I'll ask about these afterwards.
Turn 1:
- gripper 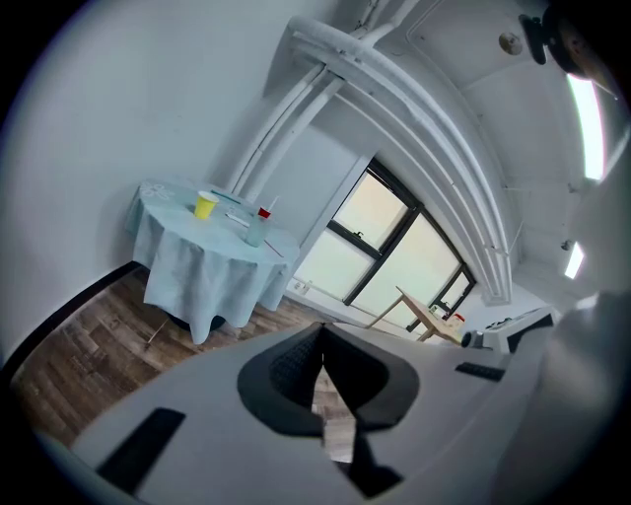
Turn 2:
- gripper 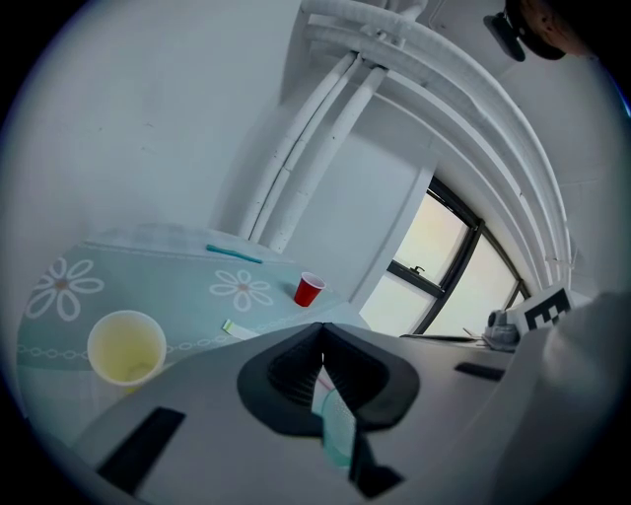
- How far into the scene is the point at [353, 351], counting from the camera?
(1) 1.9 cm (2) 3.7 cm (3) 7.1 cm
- 3
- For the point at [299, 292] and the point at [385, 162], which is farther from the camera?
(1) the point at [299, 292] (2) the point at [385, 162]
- 2
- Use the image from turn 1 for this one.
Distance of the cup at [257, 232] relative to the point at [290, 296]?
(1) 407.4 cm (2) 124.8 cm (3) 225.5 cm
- 2
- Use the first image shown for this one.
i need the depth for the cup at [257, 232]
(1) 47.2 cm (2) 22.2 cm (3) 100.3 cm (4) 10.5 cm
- 1
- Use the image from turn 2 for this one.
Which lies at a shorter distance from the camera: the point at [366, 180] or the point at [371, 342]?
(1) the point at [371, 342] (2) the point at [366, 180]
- 1
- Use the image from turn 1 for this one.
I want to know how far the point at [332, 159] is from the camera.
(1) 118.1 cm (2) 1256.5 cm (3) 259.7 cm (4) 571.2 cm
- 1
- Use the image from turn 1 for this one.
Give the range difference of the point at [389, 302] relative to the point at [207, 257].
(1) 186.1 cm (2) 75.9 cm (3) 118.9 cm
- 1
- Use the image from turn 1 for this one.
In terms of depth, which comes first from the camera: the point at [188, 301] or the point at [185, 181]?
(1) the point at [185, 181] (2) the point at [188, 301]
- 2
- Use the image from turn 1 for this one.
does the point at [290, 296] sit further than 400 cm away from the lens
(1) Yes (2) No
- 2
